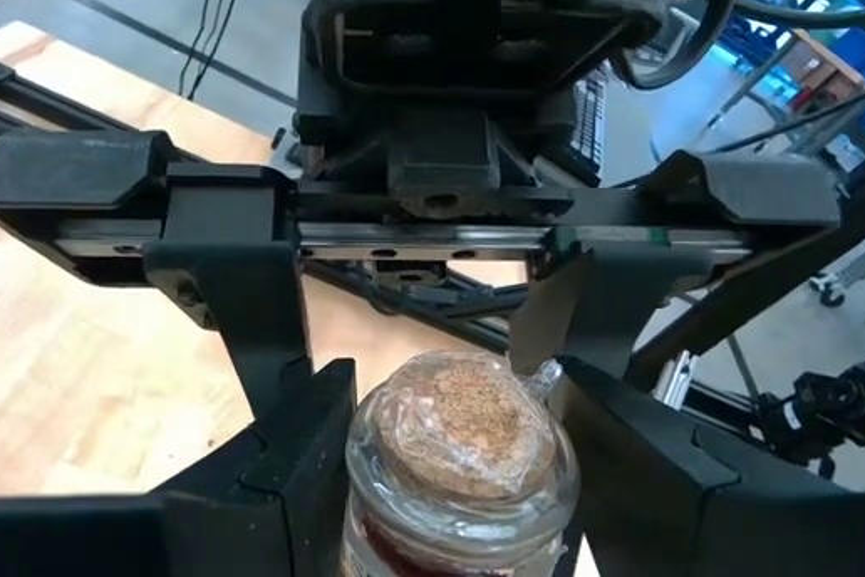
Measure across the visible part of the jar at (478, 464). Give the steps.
Actual size ≈ 3.6 cm
Endpoints: (347, 464), (575, 464)
Size in the image = 575 − 347 = 228 px
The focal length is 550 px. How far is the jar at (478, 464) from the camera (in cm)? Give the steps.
Distance from the camera = focal length × actual size / size in the image = 550 × 3.6 / 228 = 8.7 cm
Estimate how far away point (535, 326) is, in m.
0.140
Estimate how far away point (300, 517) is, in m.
0.066
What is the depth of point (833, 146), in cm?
404.0
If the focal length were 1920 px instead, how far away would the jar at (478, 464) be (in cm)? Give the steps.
Distance from the camera = focal length × actual size / size in the image = 1920 × 3.6 / 228 = 30.3 cm
